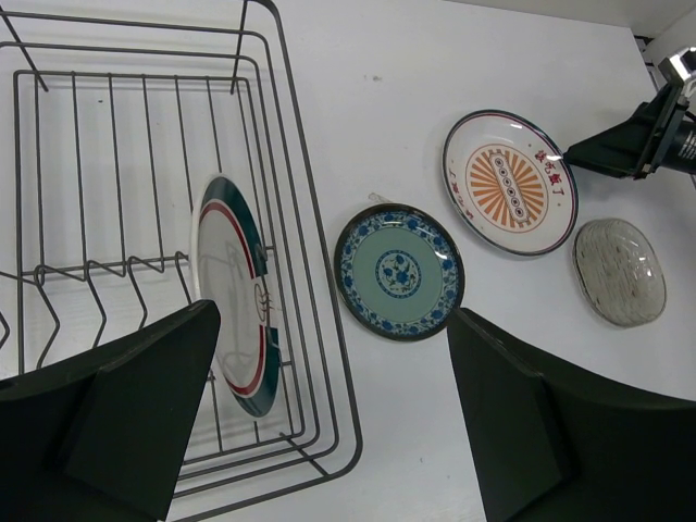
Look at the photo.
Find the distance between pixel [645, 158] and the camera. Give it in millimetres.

493 millimetres

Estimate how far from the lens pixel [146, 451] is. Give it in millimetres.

100 millimetres

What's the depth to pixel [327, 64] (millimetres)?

518 millimetres

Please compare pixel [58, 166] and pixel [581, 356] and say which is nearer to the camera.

Pixel [58, 166]

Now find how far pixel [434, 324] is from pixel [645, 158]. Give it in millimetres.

320 millimetres

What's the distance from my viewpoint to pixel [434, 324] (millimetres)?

451 millimetres

